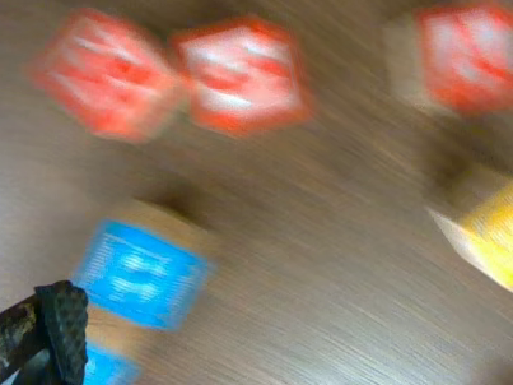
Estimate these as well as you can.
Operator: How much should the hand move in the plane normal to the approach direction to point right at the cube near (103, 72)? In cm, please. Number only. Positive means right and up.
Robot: (-6.0, 3.8)
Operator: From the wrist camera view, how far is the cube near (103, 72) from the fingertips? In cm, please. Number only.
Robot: 9.5
